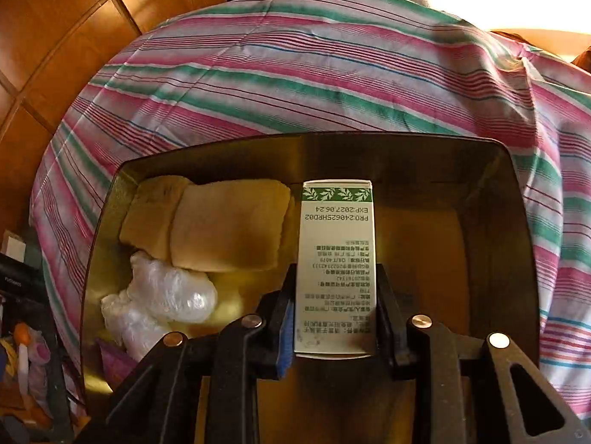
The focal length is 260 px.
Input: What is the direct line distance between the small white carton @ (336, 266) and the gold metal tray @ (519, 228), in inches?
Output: 3.6
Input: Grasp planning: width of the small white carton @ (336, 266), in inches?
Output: 1.2
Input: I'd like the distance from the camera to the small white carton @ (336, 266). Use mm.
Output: 98
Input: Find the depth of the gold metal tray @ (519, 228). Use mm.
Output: 105
